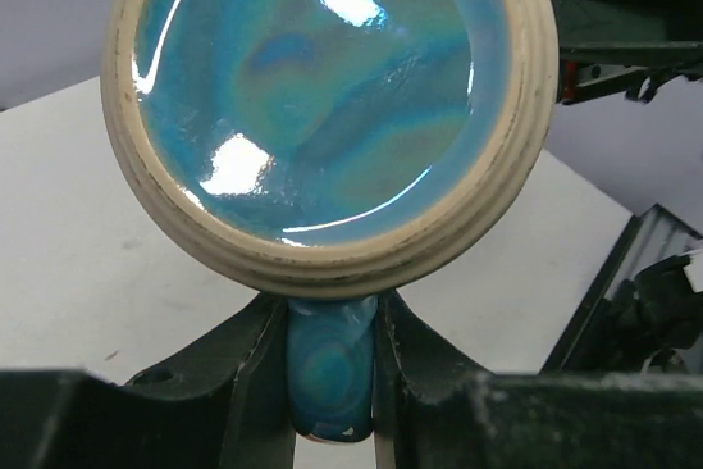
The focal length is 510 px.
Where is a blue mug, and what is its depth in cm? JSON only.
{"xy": [331, 78], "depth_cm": 9.0}
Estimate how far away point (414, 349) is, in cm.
8.7
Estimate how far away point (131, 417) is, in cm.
3.2
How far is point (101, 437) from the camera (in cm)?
3.3
